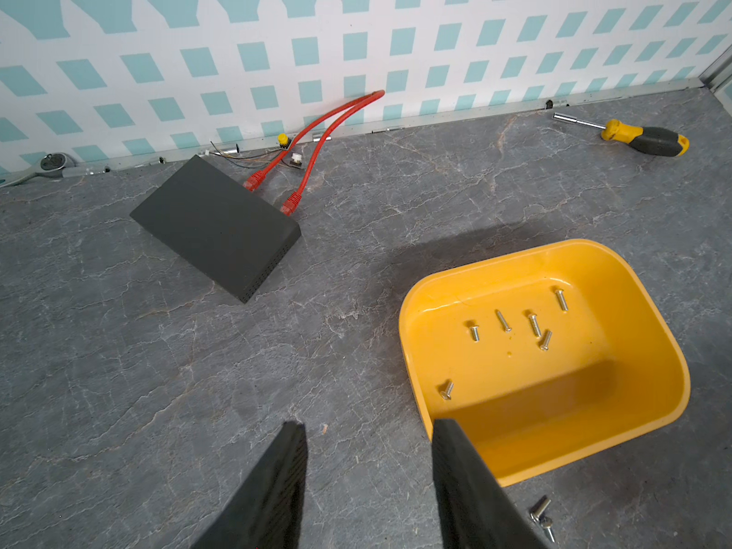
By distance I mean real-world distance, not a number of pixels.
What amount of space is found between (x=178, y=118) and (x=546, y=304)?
1.642 feet

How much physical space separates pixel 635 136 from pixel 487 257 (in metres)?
0.30

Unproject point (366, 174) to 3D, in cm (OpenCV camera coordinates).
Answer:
(0.0, -12.6, 40.7)

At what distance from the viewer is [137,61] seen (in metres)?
0.32

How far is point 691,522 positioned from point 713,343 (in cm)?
18.5

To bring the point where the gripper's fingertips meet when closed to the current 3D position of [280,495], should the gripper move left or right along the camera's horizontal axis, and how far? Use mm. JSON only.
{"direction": "left", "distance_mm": 20}

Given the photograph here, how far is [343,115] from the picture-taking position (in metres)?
0.34

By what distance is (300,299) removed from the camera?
339 mm

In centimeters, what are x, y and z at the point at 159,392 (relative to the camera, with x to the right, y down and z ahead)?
(-19.9, 10.6, 29.6)

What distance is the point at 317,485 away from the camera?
0.915ft

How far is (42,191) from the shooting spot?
36.2 cm

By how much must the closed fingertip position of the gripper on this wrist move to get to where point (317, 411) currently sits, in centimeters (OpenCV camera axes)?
(-4.7, 7.6, 20.4)

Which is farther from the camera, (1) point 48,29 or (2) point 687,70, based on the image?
(2) point 687,70

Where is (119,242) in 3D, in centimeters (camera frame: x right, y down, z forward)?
(-28.2, -3.5, 34.7)

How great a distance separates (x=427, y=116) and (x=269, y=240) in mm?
317

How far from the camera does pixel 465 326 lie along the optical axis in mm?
338

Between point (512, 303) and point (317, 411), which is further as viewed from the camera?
point (512, 303)

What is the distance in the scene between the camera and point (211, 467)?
27.8 cm

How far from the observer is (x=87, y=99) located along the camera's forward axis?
0.34m

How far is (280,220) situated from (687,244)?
52.4cm

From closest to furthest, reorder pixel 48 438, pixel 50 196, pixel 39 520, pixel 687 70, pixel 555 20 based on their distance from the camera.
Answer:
pixel 39 520, pixel 48 438, pixel 50 196, pixel 555 20, pixel 687 70

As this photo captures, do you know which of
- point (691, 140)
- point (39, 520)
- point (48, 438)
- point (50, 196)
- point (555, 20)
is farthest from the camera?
point (691, 140)

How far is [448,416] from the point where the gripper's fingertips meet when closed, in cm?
23.8

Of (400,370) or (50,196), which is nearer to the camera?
(400,370)

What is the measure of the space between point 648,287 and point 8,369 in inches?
27.48

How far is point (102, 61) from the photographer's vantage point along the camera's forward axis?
313mm

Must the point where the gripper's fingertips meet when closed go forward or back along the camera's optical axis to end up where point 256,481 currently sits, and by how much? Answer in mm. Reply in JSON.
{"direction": "back", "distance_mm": 26}
